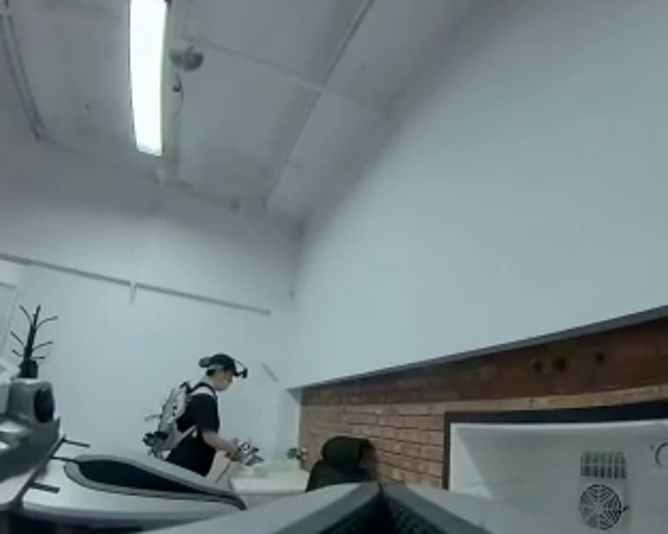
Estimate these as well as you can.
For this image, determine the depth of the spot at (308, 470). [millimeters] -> 2139 millimeters.
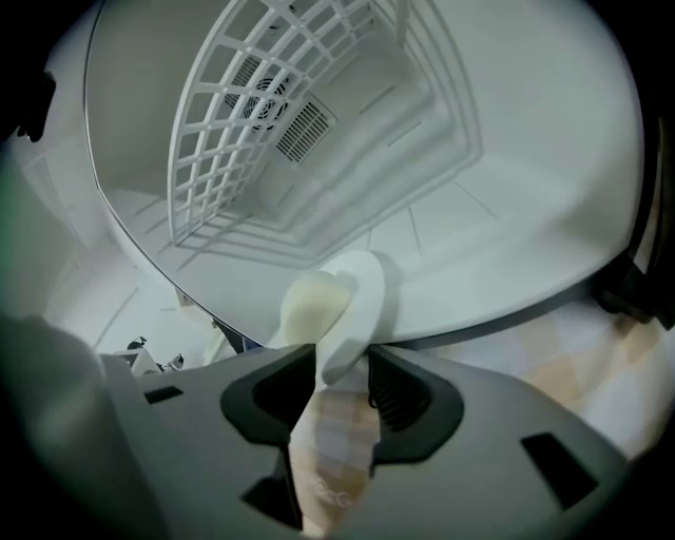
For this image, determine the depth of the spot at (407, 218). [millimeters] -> 174 millimeters.
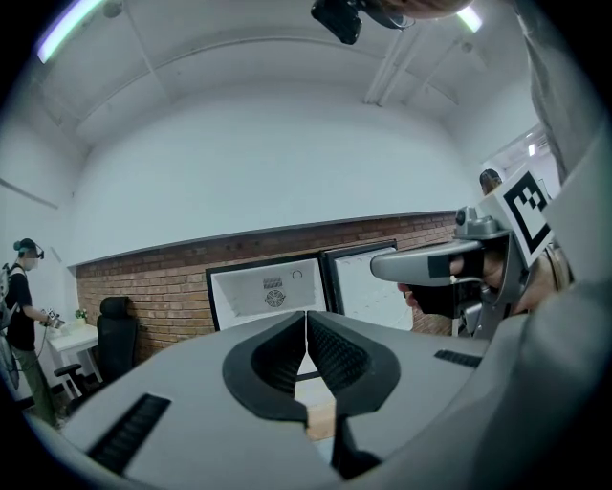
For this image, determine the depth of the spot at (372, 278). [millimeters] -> 512 millimeters.
